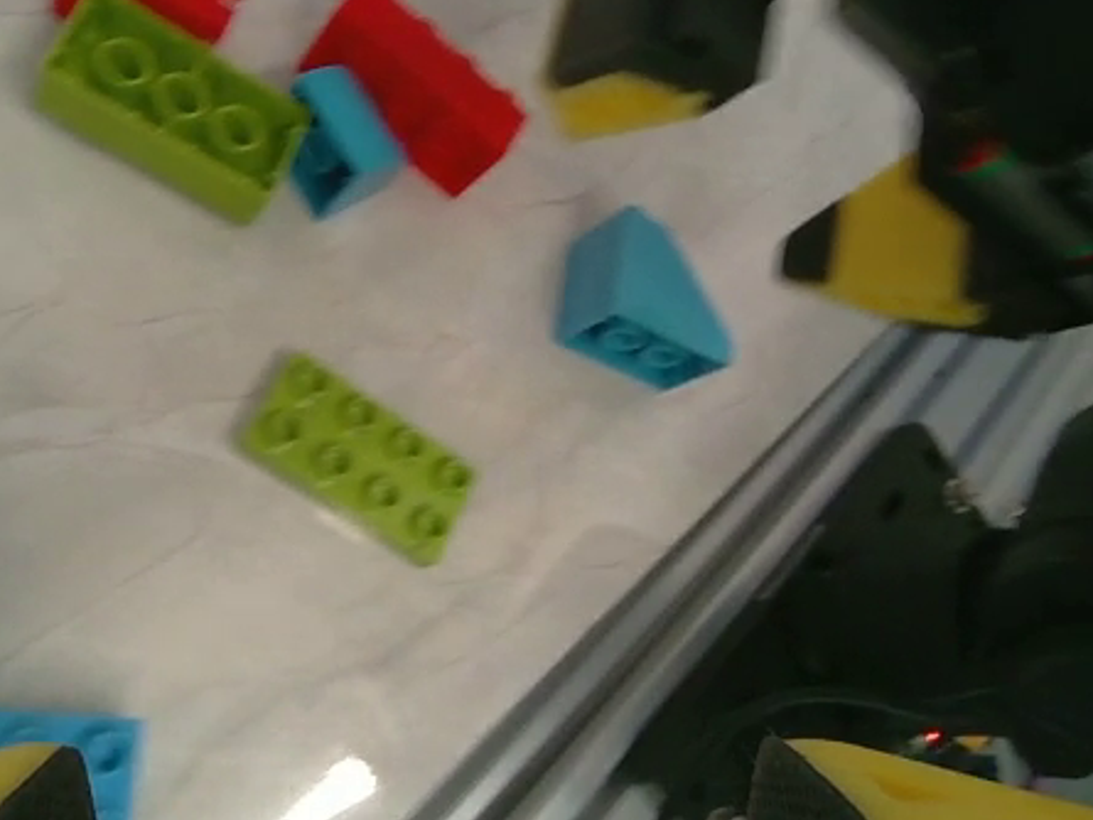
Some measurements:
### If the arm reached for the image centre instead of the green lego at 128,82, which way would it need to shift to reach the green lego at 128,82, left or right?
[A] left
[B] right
[A]

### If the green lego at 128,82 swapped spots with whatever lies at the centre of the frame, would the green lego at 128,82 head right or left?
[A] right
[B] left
[A]

